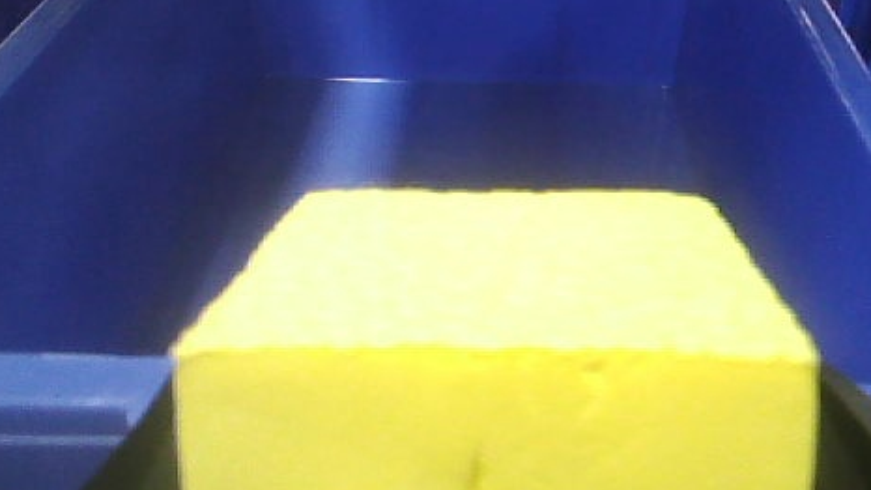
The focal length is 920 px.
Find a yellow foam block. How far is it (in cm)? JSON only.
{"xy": [486, 421], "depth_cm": 7.5}
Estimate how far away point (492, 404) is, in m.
0.075
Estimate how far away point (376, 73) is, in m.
0.702
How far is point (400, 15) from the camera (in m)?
0.677
